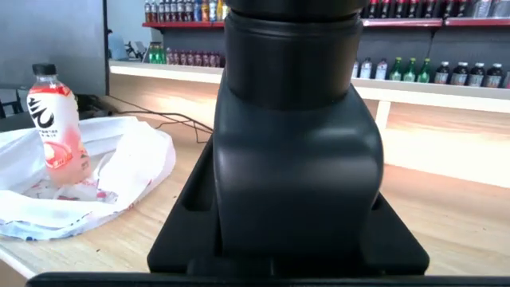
Operator: Suppose the pink bottle at pixel [50, 99] doesn't move. Would the black bottle at pixel [476, 74] have to travel farther from the camera or closer to the camera to reach it? Return JSON.
Robot: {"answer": "closer"}
Operator: If the black bottle at pixel [476, 74] is the reference, is the bag at pixel [46, 211] farther from the camera or closer? Return JSON.
Robot: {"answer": "closer"}
Operator: Is the black bottle at pixel [476, 74] on the right-hand or left-hand side of the bag at pixel [46, 211] in this picture? Return JSON.
Robot: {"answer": "right"}
Operator: Where is the pink bottle at pixel [50, 99] relative to the black bottle at pixel [476, 74] in the image, left or right? Return JSON.
Robot: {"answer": "left"}
Operator: If the robot picked up the pink bottle at pixel [50, 99] and carried it over to the bag at pixel [46, 211], would it move up or down in the image? Return JSON.
Robot: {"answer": "down"}
Operator: Going by the picture alone, is the bag at pixel [46, 211] up or down from the black bottle at pixel [476, 74]? One word. Return JSON.
Robot: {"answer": "down"}
